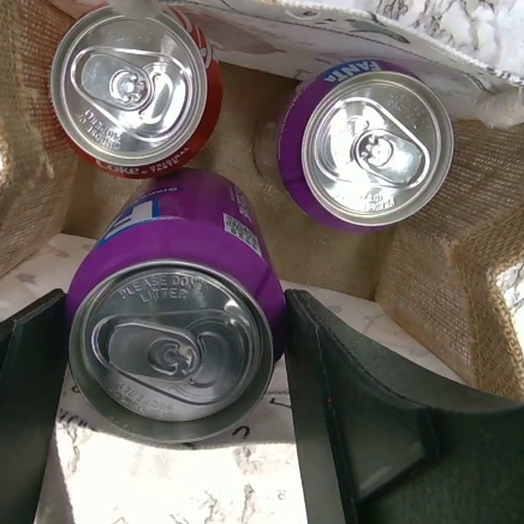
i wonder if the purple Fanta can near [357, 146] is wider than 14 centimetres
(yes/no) No.
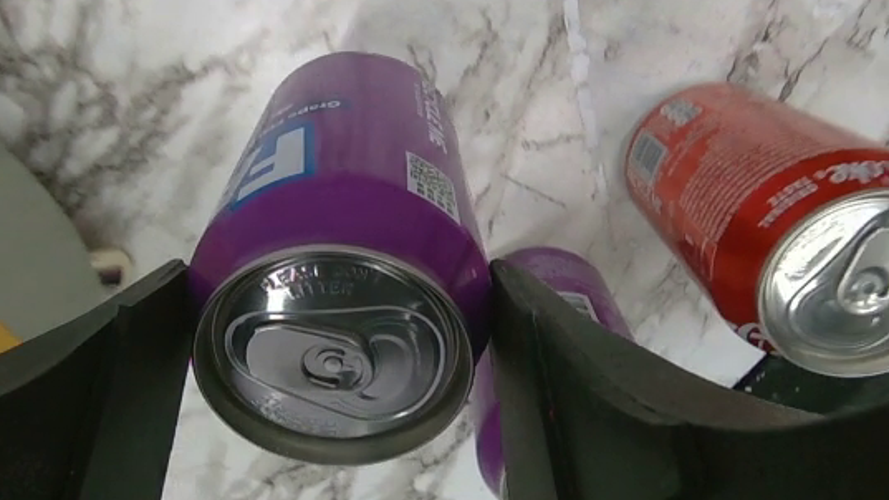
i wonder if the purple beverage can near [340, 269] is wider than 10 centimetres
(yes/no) No.
